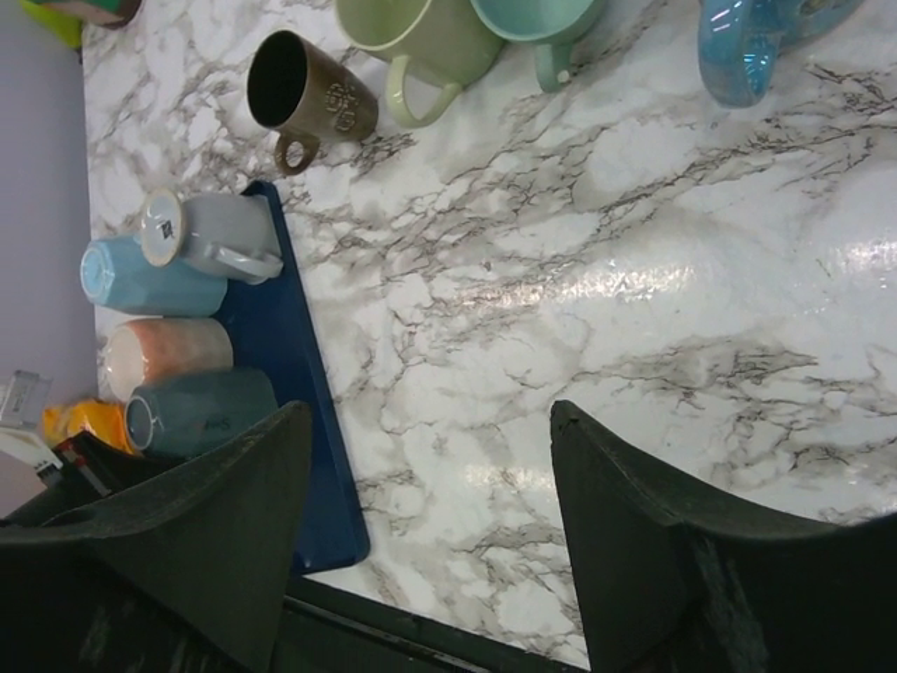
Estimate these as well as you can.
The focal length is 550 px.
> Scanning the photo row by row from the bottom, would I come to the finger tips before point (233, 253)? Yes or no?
Yes
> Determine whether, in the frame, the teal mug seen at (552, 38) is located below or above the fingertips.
Above
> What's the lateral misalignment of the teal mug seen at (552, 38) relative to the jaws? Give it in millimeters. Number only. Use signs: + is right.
+64
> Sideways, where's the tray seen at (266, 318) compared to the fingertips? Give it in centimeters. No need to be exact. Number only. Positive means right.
-17
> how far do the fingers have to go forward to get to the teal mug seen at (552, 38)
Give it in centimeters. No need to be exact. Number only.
24
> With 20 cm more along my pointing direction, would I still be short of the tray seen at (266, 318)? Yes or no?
Yes
